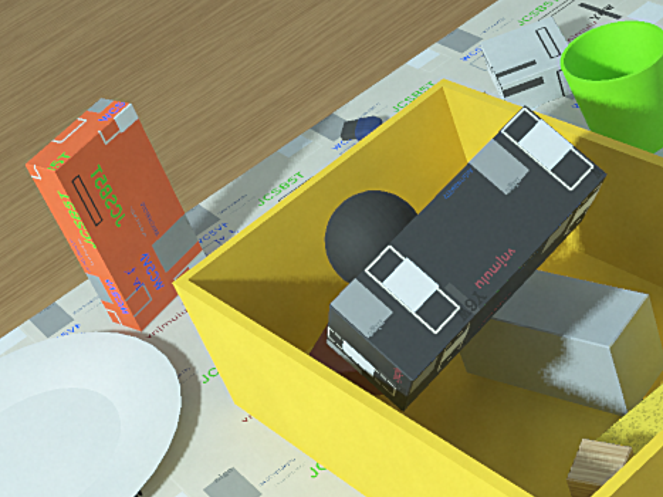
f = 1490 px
I'd like to know the distance between the box at <118, 212> and the block at <571, 342>. Answer in inches. Roughly is fine. Answer in JSON.
Answer: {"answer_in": 16}
How far does the camera sit from the plug at <359, 128> (inches)? Roughly is fine. Answer in JSON.
Answer: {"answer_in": 51}
How far does the camera sit from the box at <118, 212> (inches)? Roughly is fine. Answer in JSON.
Answer: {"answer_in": 45}
Which of the two, the block at <571, 342> or pixel <219, 223>, is further from the camera? Answer in JSON.
Answer: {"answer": "pixel <219, 223>"}
Does pixel <290, 332> lie beyond 90 inches of the camera? Answer in JSON.
Answer: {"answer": false}
Camera distance of pixel <555, 298> (inches)? Roughly is fine. Answer in JSON.
Answer: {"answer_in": 38}
depth of pixel <520, 40> relative to pixel <520, 452>, how much more
Answer in inches. Roughly is fine. Answer in JSON.
Answer: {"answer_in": 13}
Looking at this photo, what's the depth of pixel <351, 331> (inches)? Roughly is fine. Answer in JSON.
Answer: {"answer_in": 34}
